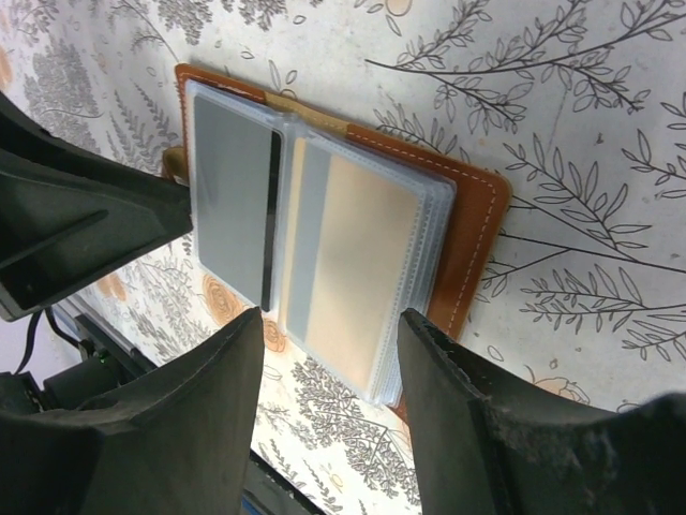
Prompt: Give me the depth of pixel 596,309. I need it in meters. Format: JSON
Response: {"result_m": 0.123}

Prompt: pixel 306,226 further from lens than pixel 107,482
Format: JSON
Response: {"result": true}

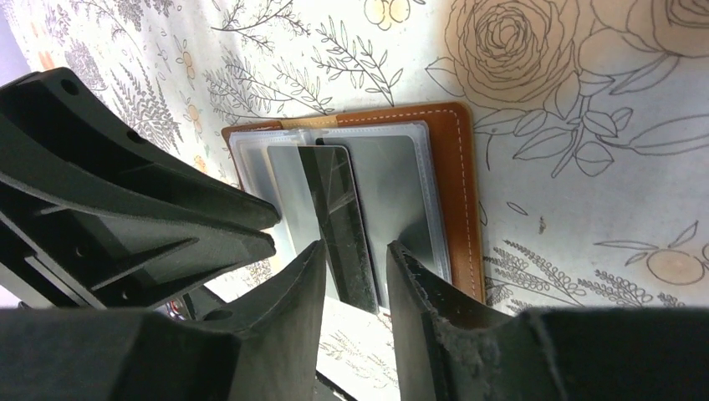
Prompt: Give me the depth of pixel 592,228. I need it in meters. Format: JSON
Response: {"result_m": 0.106}

Prompt: pixel 64,149 further from lens than pixel 347,58
Format: JSON
Response: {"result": true}

